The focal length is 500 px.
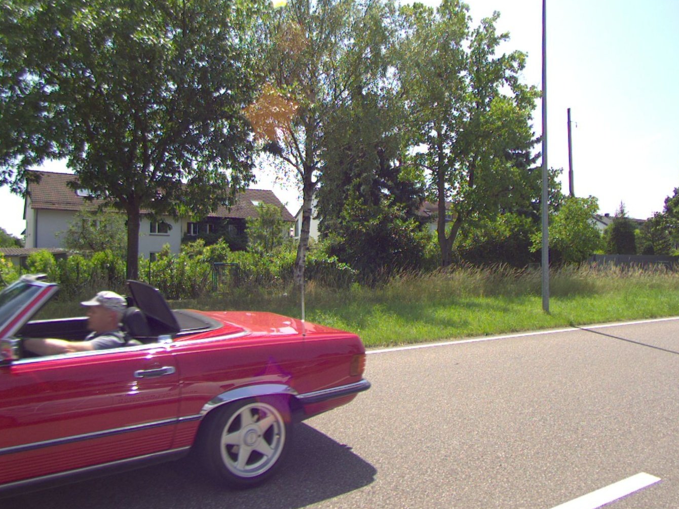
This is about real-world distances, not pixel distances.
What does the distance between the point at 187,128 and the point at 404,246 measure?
1421 centimetres

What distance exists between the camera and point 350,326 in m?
3.76

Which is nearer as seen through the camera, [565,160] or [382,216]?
[382,216]

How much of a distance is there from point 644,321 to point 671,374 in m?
5.61

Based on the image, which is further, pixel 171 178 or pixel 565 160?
pixel 565 160

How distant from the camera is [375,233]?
24250mm

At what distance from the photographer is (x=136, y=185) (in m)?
11.7

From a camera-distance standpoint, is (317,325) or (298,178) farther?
(298,178)

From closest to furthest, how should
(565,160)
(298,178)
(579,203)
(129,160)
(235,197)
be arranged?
(129,160), (235,197), (298,178), (579,203), (565,160)

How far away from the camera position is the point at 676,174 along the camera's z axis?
129ft

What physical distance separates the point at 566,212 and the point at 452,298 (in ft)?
52.5

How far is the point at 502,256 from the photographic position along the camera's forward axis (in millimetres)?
28416

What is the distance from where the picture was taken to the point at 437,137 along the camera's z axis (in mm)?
21386

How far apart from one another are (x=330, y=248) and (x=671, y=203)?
94.6ft

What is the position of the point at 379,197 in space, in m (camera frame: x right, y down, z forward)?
(1.88, -2.63, 24.27)

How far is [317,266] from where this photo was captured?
21.2m

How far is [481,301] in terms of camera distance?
12719 mm

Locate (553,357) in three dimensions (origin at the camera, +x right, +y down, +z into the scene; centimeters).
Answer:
(298, 139, 738)

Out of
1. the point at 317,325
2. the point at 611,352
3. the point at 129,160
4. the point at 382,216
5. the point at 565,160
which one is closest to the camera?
the point at 317,325

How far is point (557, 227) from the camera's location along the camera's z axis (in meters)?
25.9

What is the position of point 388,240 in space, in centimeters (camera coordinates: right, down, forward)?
(228, -63, 2420)

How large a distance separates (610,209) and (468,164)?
1066 inches

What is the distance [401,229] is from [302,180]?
795cm
